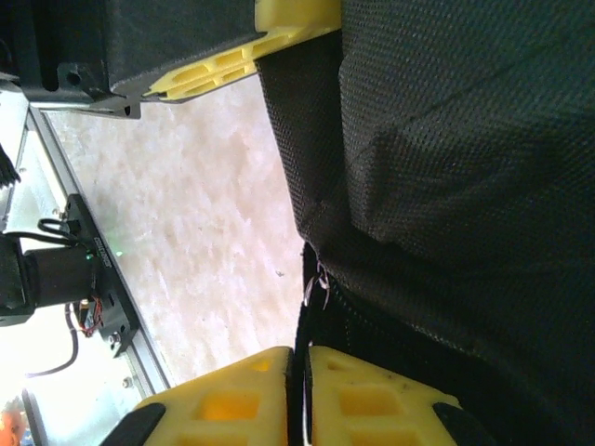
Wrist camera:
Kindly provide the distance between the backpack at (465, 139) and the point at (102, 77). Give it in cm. 8.0
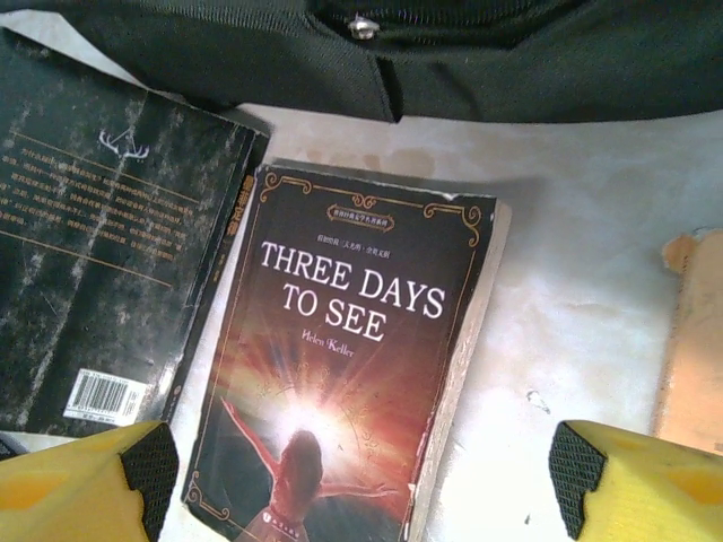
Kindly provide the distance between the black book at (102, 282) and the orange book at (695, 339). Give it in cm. 29.4
